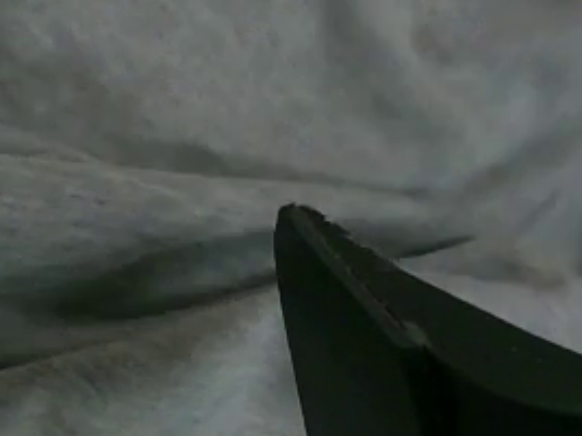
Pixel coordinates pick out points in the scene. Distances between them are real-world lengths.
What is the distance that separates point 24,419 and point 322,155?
0.097 metres

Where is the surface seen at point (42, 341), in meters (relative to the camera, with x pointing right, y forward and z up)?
(-0.057, 0.191, -0.029)

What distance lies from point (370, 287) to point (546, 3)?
6.79 inches

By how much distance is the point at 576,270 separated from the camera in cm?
27.2

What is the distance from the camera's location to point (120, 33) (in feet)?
0.621

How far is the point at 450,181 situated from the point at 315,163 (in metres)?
0.043

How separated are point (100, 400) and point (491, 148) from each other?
0.127m

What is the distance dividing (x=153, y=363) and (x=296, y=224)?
7.3cm

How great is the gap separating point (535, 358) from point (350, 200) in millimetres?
139

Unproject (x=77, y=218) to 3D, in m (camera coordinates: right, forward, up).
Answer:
(-0.046, 0.179, 0.000)

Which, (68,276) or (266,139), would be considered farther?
(266,139)

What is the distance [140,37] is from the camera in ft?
0.629

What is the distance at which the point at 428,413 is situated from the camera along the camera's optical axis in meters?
0.081

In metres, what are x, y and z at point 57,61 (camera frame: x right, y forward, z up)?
(-0.052, 0.183, 0.035)

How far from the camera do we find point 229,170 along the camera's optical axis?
0.207m

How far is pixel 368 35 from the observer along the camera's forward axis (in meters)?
0.220

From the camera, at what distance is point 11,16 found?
0.176 m

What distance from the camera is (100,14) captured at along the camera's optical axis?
7.33 inches

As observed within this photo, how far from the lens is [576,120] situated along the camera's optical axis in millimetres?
263
